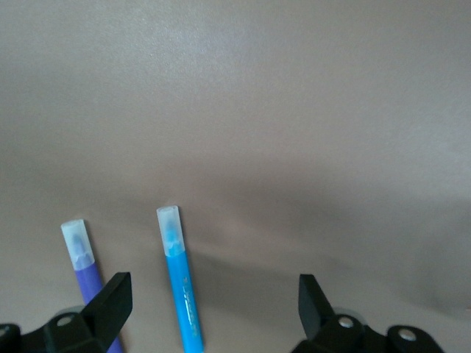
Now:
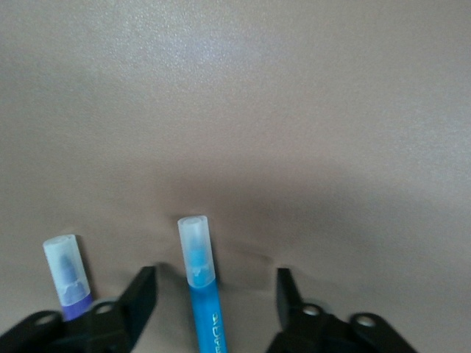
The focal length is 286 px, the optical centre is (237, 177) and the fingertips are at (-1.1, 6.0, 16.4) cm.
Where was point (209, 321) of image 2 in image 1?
[180, 281]
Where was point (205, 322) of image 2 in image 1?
[178, 283]
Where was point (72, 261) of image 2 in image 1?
[81, 239]
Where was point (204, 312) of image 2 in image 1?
[177, 274]
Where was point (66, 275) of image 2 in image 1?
[77, 248]
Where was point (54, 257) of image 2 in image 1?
[68, 236]
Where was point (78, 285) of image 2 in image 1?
[86, 256]
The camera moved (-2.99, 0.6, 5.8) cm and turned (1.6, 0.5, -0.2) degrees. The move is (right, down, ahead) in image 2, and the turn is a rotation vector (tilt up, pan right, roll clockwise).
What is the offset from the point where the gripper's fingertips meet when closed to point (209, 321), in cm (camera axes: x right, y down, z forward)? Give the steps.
Same point in image 1: (180, 281)
Lens distortion: small
Without the rotation = (180, 281) rotated by (-1.6, -0.5, 0.2) degrees = (176, 290)
Shift in x = 176 − 209 = -33 px
Pixels from centre = 176 − 237 = -61 px
Depth = (focal length × move right − pixels from centre × move ahead) ÷ shift = (286 × (-2.99) − (-61) × 5.8) ÷ (-33) = (-855.14 − (-353.8)) ÷ (-33) = -501.34 ÷ (-33) = 15.2 cm
Right of the camera = (x − centre x) × depth ÷ focal length = (209 − 237) × 15.2 ÷ 286 = -1.5 cm
Down from the camera = (y − centre y) × depth ÷ focal length = (321 − 177) × 15.2 ÷ 286 = 7.7 cm
From the fingertips = (right, down, depth) − fingertips = (-1.5, 7.7, 15.2) − (-1.1, 6.0, 16.4) = (-0.4, 1.7, -1.2) cm
Between the fingers? maybe
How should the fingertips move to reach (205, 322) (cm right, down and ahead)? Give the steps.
Same point in image 1: (178, 283)
Lens distortion: small
Without the rotation = (178, 283) rotated by (-1.6, -0.5, 0.2) degrees = (174, 292)
Shift in x = 174 − 205 = -31 px
Pixels from centre = 174 − 237 = -63 px
Depth = (focal length × move right − pixels from centre × move ahead) ÷ shift = (286 × (-2.99) − (-63) × 5.8) ÷ (-31) = (-855.14 − (-365.4)) ÷ (-31) = -489.74 ÷ (-31) = 15.8 cm
Right of the camera = (x − centre x) × depth ÷ focal length = (205 − 237) × 15.8 ÷ 286 = -1.8 cm
Down from the camera = (y − centre y) × depth ÷ focal length = (322 − 177) × 15.8 ÷ 286 = 8.0 cm
From the fingertips = (right, down, depth) − fingertips = (-1.8, 8.0, 15.8) − (-1.1, 6.0, 16.4) = (-0.7, 2.0, -0.6) cm
Between the fingers? no
